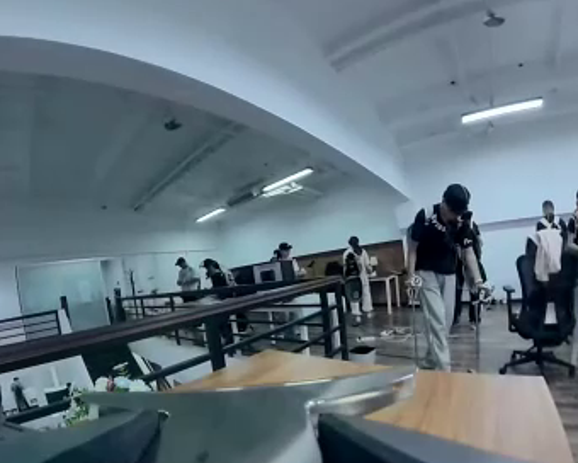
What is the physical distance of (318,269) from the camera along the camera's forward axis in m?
5.869

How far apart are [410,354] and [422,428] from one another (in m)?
2.734

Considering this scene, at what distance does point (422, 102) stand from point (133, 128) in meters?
4.282

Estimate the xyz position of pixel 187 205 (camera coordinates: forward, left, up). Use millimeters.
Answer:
(5987, 2427, 711)

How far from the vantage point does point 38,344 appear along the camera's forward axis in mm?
497

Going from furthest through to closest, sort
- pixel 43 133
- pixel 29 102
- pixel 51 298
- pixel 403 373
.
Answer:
1. pixel 51 298
2. pixel 43 133
3. pixel 29 102
4. pixel 403 373

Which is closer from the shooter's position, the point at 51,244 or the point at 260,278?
the point at 260,278

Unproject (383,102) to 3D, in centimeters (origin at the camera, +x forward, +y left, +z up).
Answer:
(388.7, -146.6, 198.4)

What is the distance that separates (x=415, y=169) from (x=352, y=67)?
260.3 centimetres

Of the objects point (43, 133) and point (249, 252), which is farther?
point (249, 252)

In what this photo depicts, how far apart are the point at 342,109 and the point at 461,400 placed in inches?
119.38

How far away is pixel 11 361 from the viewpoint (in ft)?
1.321

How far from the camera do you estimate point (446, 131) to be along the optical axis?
14.845ft

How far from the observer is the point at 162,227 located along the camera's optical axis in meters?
5.660

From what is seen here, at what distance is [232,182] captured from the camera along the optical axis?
5.819 metres

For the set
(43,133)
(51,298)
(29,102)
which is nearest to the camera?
(29,102)

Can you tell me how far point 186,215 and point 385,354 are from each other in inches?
204.63

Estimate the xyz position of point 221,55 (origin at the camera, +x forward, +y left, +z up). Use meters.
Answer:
(1.544, 0.385, 1.170)

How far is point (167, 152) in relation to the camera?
4106 mm

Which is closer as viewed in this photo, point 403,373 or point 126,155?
point 403,373

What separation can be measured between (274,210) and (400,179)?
294.0 centimetres

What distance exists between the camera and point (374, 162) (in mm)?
3479

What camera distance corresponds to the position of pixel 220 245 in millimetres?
6016
